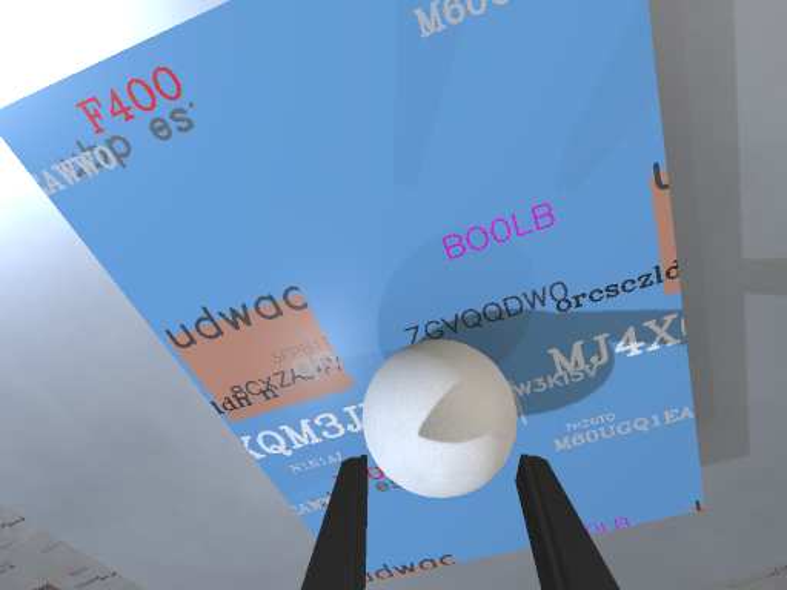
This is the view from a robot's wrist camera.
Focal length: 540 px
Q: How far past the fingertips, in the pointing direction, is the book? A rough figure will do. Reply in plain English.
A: 2 inches along the approach axis.
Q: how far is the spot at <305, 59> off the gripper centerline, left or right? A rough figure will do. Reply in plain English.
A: Approximately 1 inch to the left.
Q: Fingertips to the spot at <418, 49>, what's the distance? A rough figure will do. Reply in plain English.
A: I estimate 4 inches.
